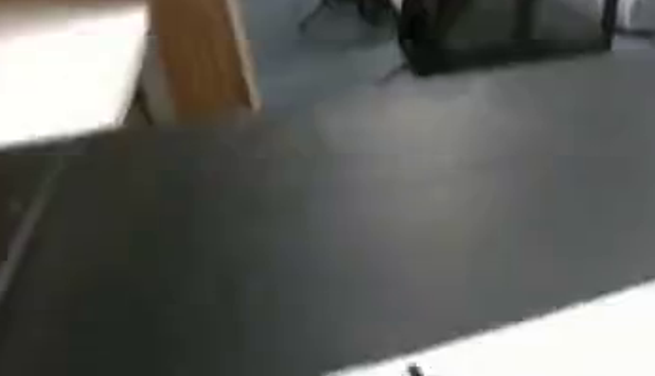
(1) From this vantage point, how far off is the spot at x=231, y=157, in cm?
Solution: approximately 54.4 cm
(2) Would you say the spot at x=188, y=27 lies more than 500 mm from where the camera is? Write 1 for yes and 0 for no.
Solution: 1
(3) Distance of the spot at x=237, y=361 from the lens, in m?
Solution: approximately 0.343 m
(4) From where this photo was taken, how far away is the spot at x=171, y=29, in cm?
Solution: approximately 116.0 cm
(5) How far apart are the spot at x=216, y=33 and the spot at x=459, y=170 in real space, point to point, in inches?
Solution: approximately 28.2 in
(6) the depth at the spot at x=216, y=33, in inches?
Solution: approximately 42.9 in
